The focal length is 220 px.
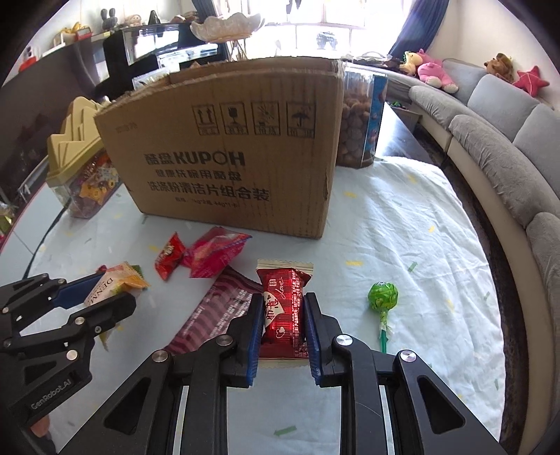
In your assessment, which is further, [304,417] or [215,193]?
[215,193]

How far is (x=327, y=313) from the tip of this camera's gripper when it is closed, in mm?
52

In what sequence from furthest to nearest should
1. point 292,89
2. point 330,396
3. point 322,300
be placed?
point 322,300 → point 330,396 → point 292,89

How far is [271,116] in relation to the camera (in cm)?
11.4

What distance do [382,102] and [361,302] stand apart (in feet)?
0.80

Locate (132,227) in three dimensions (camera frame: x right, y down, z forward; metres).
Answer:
(-0.194, -0.017, 0.230)

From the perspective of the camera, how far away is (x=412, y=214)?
229 mm

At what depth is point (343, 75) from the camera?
3.92 inches

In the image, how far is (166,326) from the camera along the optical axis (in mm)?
156

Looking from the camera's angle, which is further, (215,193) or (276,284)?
(215,193)

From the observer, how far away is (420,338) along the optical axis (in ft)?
0.46

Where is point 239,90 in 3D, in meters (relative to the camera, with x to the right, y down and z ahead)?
(-0.026, -0.088, 0.103)

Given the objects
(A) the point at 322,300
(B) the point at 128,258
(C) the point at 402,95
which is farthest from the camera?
(C) the point at 402,95

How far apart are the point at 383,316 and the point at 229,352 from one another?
125 millimetres

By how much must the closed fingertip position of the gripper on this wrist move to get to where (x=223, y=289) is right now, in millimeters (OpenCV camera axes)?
(-50, 3, 40)

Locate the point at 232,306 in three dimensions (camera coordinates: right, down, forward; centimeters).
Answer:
(-4.0, 5.1, 16.1)

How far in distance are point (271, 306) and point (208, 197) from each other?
0.13 m

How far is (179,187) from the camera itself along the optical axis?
185 mm

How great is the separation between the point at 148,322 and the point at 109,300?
67 mm

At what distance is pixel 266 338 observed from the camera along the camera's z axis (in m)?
0.10

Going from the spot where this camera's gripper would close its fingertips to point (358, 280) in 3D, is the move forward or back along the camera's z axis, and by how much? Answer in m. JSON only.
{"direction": "forward", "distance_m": 0.050}

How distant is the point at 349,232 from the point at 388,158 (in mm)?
180

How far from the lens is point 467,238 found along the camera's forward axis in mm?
201

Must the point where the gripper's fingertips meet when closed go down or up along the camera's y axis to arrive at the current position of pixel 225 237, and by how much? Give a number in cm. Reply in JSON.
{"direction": "up", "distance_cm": 3.9}

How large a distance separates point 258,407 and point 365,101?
0.33 m

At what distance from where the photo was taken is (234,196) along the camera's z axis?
0.590 ft

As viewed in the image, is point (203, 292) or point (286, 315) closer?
point (286, 315)
